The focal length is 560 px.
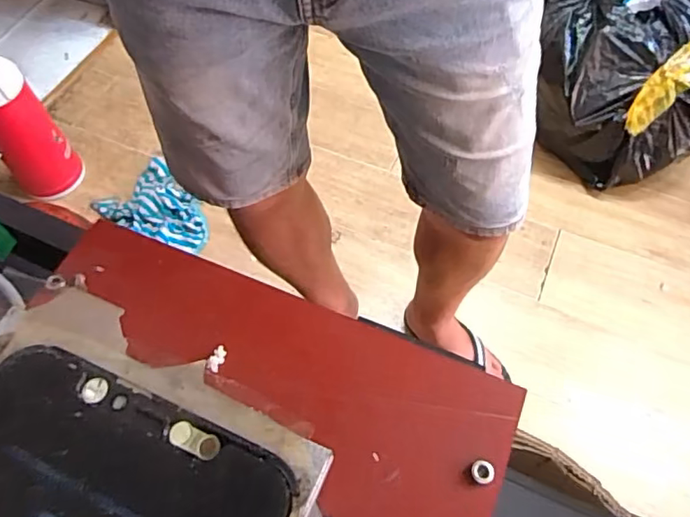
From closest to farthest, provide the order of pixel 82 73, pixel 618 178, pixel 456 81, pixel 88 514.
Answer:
pixel 88 514
pixel 456 81
pixel 618 178
pixel 82 73

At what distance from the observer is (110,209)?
128.0 centimetres

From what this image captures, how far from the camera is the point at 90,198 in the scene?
1315 millimetres

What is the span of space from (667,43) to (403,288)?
0.727 m

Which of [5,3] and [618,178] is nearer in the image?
[618,178]

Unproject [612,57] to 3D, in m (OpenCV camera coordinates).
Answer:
(0.541, -0.408, 1.118)

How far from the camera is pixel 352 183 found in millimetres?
1279

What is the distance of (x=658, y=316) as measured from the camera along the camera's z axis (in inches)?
44.25

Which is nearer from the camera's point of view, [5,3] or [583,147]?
[583,147]

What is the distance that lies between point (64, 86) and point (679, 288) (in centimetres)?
155.1

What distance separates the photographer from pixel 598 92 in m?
1.134

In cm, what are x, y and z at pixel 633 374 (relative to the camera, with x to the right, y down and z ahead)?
(54.8, 21.9, 106.7)

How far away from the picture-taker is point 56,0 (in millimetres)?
1652

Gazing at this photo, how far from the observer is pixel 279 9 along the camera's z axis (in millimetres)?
447

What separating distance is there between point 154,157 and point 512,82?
3.328 ft

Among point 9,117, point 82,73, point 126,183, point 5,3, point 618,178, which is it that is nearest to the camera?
point 9,117

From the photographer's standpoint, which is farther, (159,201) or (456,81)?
(159,201)

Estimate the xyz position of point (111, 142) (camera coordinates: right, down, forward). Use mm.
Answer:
(-582, -290, 1400)

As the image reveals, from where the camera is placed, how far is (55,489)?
10.6cm

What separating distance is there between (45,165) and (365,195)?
0.681 metres

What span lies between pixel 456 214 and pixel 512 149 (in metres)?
0.100

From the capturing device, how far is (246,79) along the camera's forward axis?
0.517 m

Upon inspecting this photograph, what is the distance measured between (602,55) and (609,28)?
5.4 centimetres
